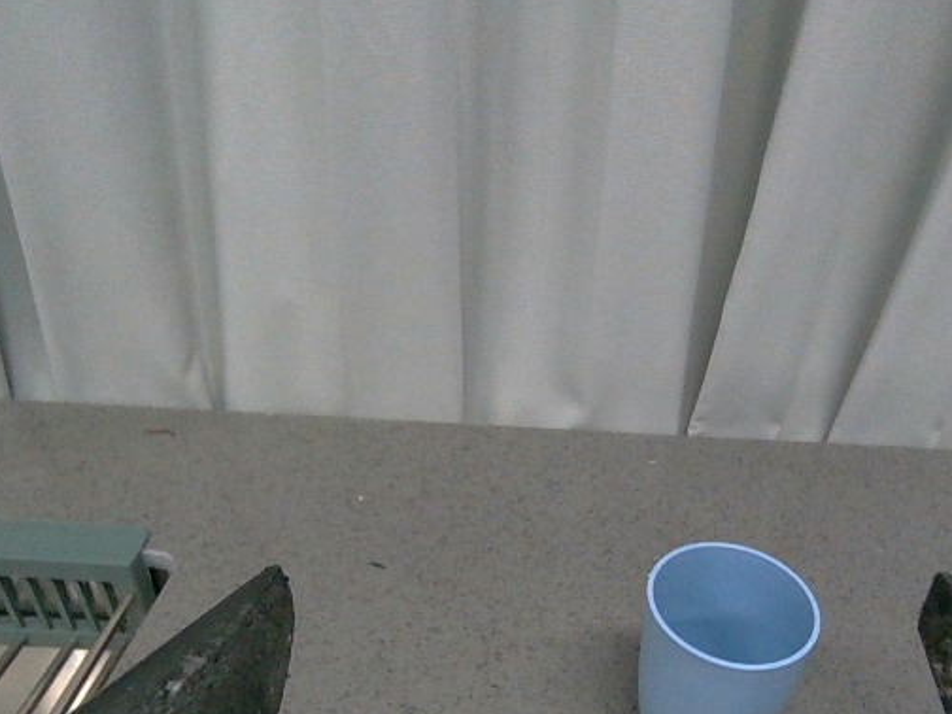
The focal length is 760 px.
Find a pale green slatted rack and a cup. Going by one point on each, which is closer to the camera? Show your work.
Pale green slatted rack: at (17, 586), depth ~ 48.8 cm
Cup: at (731, 624), depth ~ 39.8 cm
Compare the depths: 39.8 < 48.8
Closer: cup
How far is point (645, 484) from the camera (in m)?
0.602
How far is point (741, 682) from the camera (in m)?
0.319
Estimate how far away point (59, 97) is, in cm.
51.2
